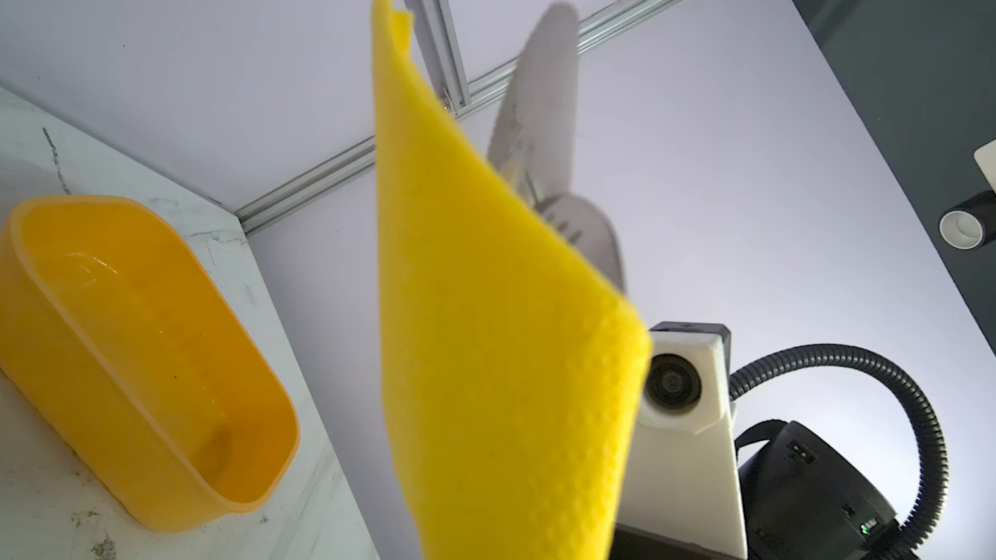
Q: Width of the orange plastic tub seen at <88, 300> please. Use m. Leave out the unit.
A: 0.163
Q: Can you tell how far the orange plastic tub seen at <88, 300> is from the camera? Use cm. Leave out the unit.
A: 35.8
